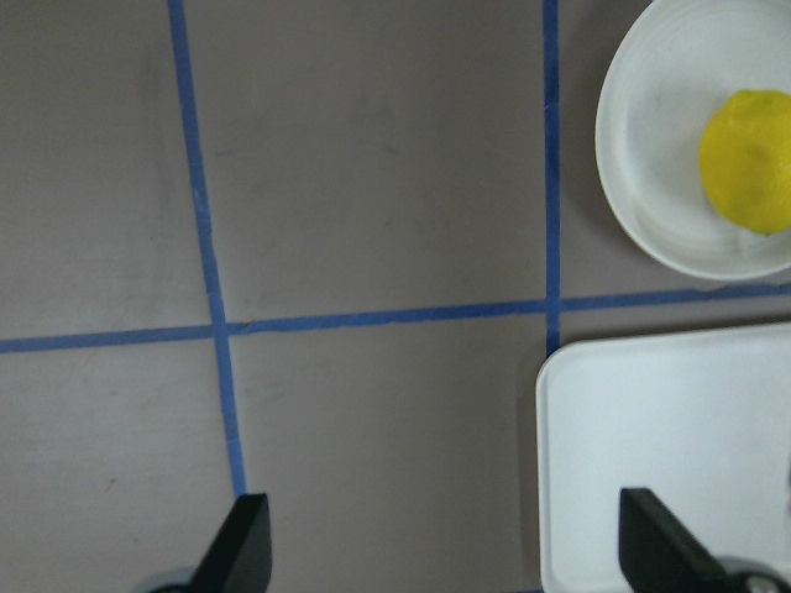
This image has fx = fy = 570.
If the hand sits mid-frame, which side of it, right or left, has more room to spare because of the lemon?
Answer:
Left
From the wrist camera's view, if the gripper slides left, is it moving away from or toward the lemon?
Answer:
Away from
